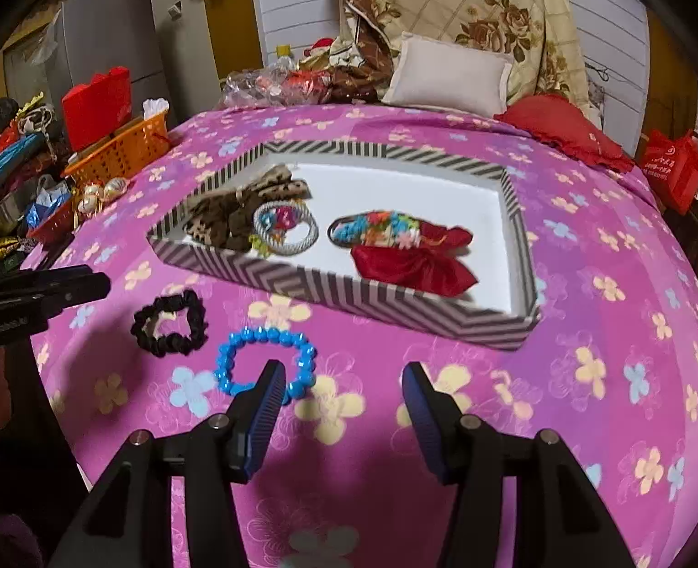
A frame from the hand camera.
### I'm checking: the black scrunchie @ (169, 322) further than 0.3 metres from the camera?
No.

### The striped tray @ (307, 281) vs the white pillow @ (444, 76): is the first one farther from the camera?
No.

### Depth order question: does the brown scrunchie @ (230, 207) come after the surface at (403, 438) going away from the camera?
Yes.

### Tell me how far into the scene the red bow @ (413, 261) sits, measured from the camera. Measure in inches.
7.3 inches.

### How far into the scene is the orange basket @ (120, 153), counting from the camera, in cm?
44.4 centimetres.

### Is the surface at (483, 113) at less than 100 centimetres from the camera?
Yes.

